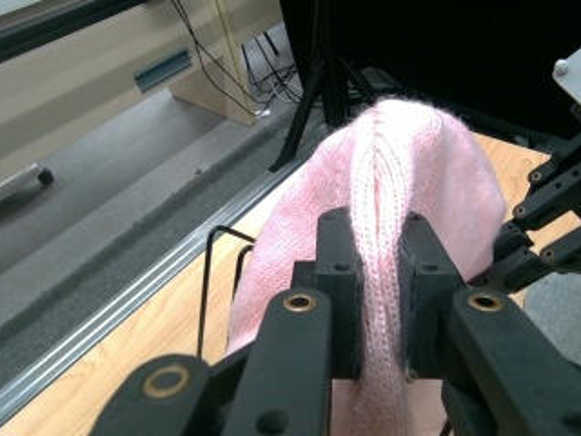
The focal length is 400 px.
- From where the camera sits, does the spot at pixel 13,309 lie nearer than the spot at pixel 211,49? Return a boolean.
- true
- Depth reading at the spot at pixel 516,213 in m?
- about 0.21 metres
- What's the range from the camera to the spot at pixel 322,120 in m?
- about 1.68 metres
